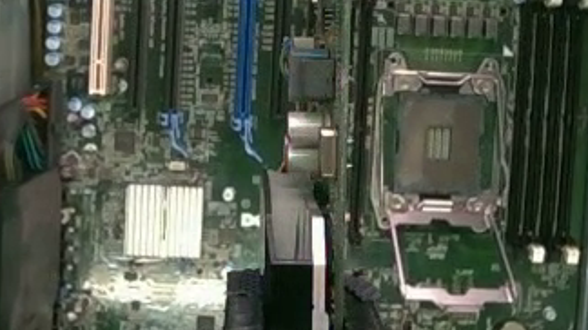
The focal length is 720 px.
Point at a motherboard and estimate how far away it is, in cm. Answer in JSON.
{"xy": [200, 48], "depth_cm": 41.3}
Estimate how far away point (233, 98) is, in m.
0.41
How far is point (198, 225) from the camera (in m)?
0.41
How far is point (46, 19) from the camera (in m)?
0.41
